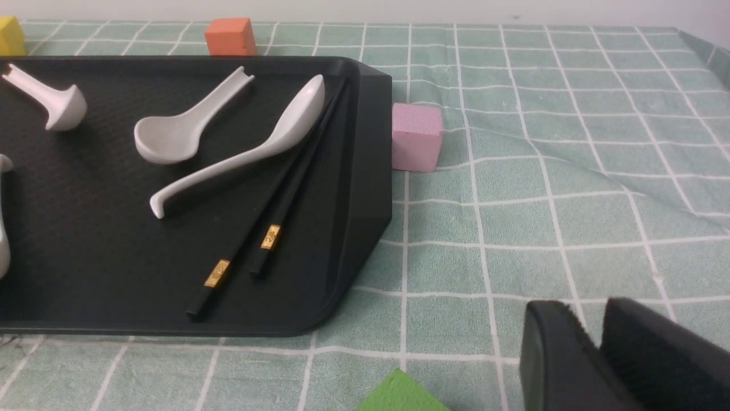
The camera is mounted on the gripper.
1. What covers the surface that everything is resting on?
It is covered by a grey-green cloth with a grid of white lines.
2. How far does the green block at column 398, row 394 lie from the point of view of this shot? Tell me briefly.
Maybe 217 mm.
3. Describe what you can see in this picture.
A black tray holding white spoons and dark sticks sits on a patterned cloth. Brightly coloured blocks are placed around the tray, and dark gripper fingers show at the lower right.
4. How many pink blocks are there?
Just one.
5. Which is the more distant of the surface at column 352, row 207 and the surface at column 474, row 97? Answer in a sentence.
I think the surface at column 474, row 97.
